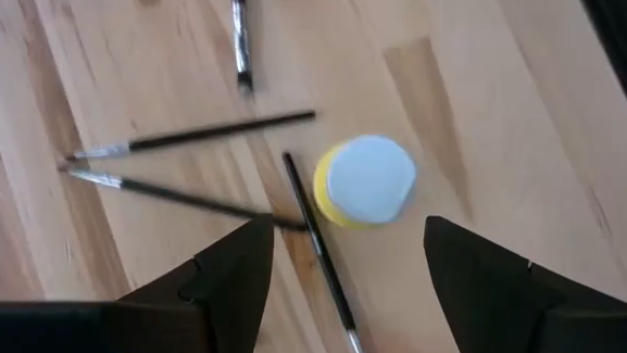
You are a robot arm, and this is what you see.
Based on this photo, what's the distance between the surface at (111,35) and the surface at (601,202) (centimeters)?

31.3 centimeters

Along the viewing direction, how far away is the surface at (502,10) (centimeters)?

22.1 centimeters

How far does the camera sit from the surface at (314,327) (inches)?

7.7 inches

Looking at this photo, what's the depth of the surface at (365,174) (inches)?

4.3 inches

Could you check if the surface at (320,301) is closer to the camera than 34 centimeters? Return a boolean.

True

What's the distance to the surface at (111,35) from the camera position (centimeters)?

21.1 centimeters

